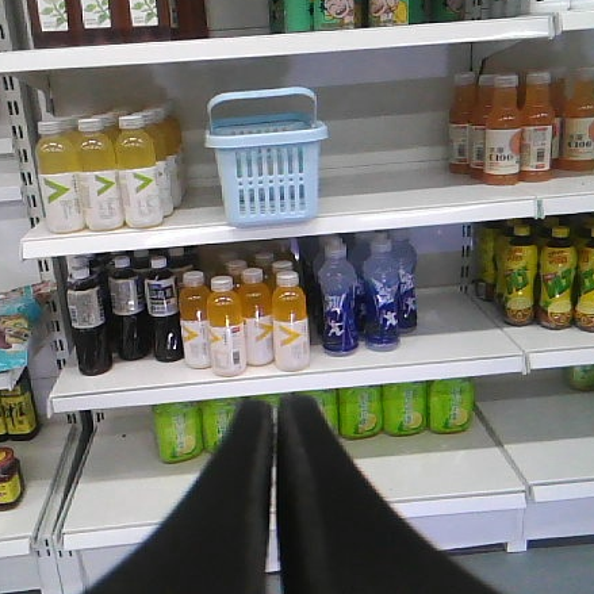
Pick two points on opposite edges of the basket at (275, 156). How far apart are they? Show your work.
True size ≈ 16.2 cm
Edges: (217, 161), (318, 153)
Apparent size = √((318 − 217)² + (161 − 153)²) = 101 px
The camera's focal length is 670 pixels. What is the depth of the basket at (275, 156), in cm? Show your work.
Distance = focal length × true size ÷ apparent size = 670 × 16.2 ÷ 101 = 107.5 cm
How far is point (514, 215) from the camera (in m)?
1.157
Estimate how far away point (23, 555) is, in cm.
125.7
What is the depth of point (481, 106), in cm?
128.3
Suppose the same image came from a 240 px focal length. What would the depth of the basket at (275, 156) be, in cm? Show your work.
Distance = focal length × true size ÷ apparent size = 240 × 16.2 ÷ 101 = 38.5 cm
